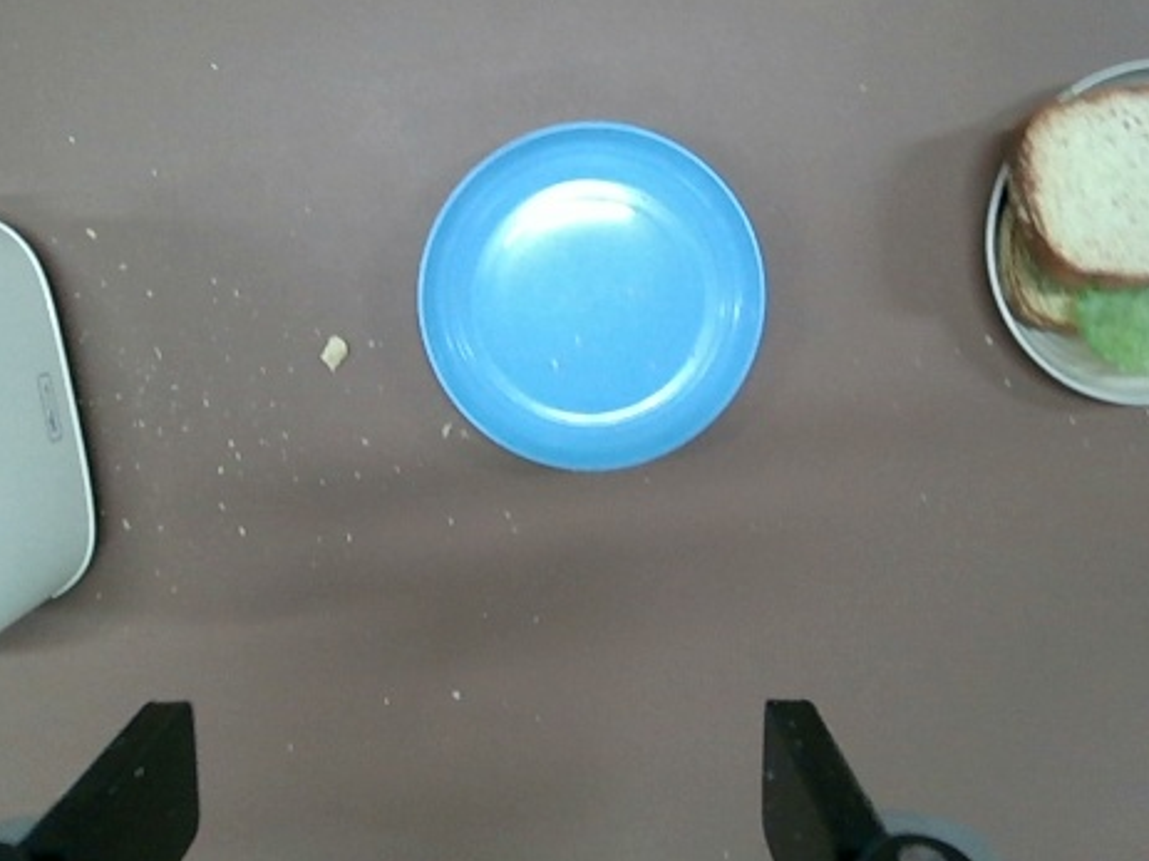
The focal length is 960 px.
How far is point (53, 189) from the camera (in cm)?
55.9
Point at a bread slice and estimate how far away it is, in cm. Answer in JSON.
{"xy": [1145, 187], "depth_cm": 52.8}
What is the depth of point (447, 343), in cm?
55.8
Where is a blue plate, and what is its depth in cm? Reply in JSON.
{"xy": [594, 296], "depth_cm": 56.6}
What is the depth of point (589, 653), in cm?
59.9
